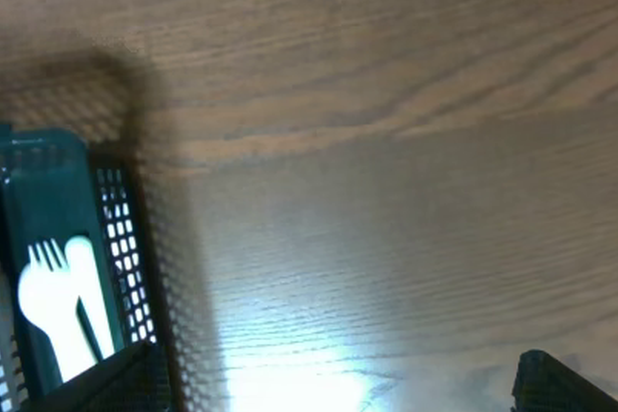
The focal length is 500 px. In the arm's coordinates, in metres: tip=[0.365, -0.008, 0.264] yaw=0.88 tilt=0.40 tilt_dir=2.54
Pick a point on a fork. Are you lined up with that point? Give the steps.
Fork: at (45, 289)
Spot straight below the gripper: (352, 236)
Error right in the image ≈ -0.230 m
Error up in the image ≈ -0.041 m
Image right, in the arm's axes = (cos(yaw), sin(yaw)) = (cos(0.88), sin(0.88)) = (0.637, 0.771)
Image up, in the arm's axes = (-sin(yaw), cos(yaw)) = (-0.771, 0.637)
Move = error right · image right + error up · image up = -0.230 · (0.637, 0.771) + (-0.041) · (-0.771, 0.637) = (-0.115, -0.203) m
New position = tip + move = (0.365, -0.008) + (-0.115, -0.203) = (0.250, -0.211) m
Length of the move = √((-0.115)² + (-0.203)²) = 0.233 m
Lined up (within 0.02 m)? 0.233 ≥ 0.02, so no
